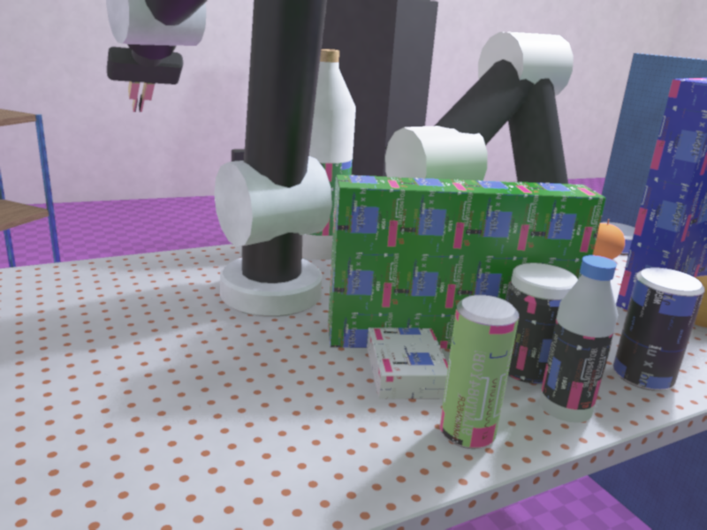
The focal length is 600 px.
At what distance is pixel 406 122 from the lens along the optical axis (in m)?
1.86

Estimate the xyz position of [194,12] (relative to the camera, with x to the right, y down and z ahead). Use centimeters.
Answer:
(-23.1, -36.7, 87.9)

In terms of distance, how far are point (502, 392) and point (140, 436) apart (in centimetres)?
32.4

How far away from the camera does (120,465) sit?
503 mm

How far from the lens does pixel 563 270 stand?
2.160 feet

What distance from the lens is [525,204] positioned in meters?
0.66

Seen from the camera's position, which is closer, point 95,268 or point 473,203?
point 473,203

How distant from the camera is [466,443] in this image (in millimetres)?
546

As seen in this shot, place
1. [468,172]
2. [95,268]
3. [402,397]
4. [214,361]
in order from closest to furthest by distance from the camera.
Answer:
[402,397] < [214,361] < [468,172] < [95,268]

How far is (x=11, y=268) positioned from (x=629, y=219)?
3.894ft

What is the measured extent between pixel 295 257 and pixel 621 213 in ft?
2.87

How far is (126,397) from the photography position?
0.59m

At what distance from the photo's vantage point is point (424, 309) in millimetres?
696

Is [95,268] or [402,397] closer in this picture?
[402,397]

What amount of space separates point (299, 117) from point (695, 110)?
0.48 m

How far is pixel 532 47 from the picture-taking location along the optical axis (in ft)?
2.57

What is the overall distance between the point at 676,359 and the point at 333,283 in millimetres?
377

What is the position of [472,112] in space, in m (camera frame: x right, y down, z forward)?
(0.147, -0.189, 0.750)

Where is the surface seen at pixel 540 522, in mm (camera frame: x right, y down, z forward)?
(422, 582, 1365)

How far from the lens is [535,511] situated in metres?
1.39

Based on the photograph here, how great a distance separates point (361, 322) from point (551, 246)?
232 mm

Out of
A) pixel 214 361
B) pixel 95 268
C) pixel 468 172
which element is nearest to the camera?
pixel 214 361
